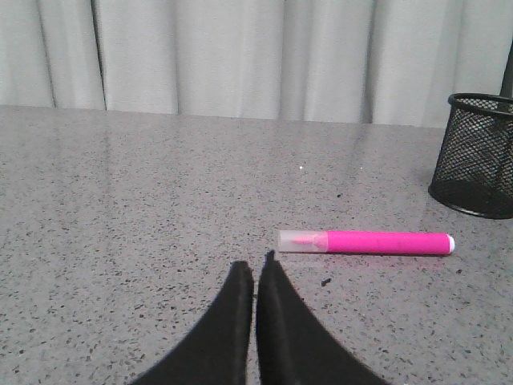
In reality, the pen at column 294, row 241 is fifteen millimetres wide.
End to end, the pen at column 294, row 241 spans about one hundred thirty-one millimetres.
